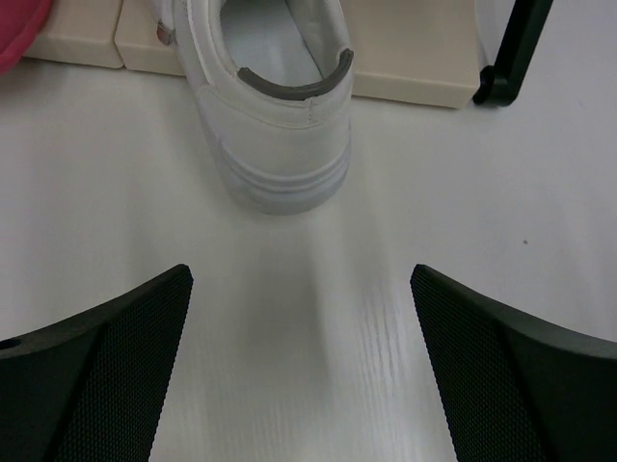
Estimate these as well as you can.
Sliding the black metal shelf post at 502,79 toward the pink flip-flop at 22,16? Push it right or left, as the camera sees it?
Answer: Left
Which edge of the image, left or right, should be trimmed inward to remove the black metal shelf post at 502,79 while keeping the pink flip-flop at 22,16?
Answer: Right
